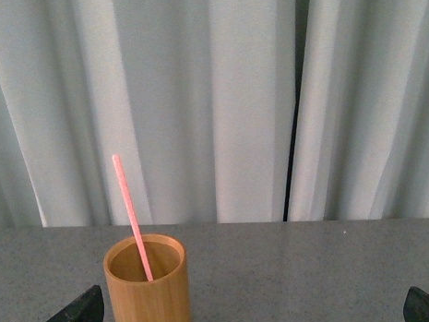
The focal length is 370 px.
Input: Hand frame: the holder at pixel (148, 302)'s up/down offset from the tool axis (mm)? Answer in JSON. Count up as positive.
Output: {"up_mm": -171}
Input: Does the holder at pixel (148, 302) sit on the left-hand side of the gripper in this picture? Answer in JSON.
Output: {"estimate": true}
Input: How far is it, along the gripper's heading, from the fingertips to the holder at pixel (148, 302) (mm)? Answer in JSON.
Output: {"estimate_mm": 177}
